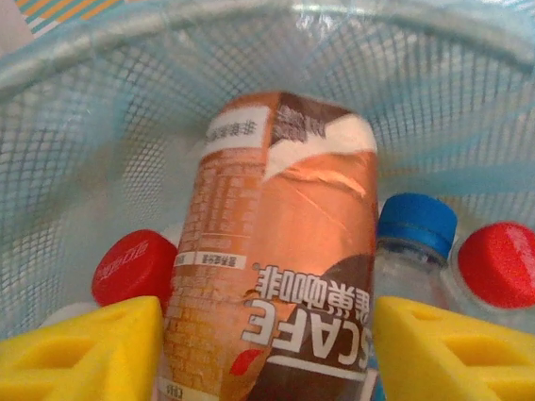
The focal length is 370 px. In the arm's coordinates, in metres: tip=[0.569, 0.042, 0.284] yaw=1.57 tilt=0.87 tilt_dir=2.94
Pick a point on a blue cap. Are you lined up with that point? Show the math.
Blue cap: pixel (417, 217)
Spot straight below the gripper: (267, 315)
Offset right in the image ≈ 0.066 m
Offset up in the image ≈ 0.036 m
Image right, in the arm's axes = (cos(yaw), sin(yaw)) = (cos(1.57), sin(1.57)) = (0.001, 1.000)
Image up, in the arm's axes = (-sin(yaw), cos(yaw)) = (-1.000, 0.001)
Move = offset right * image right + offset up * image up = 0.066 * (0.001, 1.000) + 0.036 * (-1.000, 0.001) = (-0.036, 0.066) m
Target = tip + move = (0.569, 0.042) + (-0.036, 0.066) = (0.533, 0.108) m
Distance to move = sqrt((-0.036)^2 + 0.066^2) = 0.075 m
Lined up (within 0.02 m)? 0.075 >= 0.02, so no
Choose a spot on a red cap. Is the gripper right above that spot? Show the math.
Red cap: pixel (509, 268)
Spot straight below the gripper: (267, 315)
Offset right in the image ≈ 0.090 m
Offset up in the image ≈ 0.015 m
Image right, in the arm's axes = (cos(yaw), sin(yaw)) = (cos(1.57), sin(1.57)) = (0.001, 1.000)
Image up, in the arm's axes = (-sin(yaw), cos(yaw)) = (-1.000, 0.001)
Move = offset right * image right + offset up * image up = 0.090 * (0.001, 1.000) + 0.015 * (-1.000, 0.001) = (-0.015, 0.090) m
Target = tip + move = (0.569, 0.042) + (-0.015, 0.090) = (0.554, 0.132) m
Distance to move = sqrt((-0.015)^2 + 0.090^2) = 0.091 m
Lined up (within 0.02 m)? 0.091 >= 0.02, so no
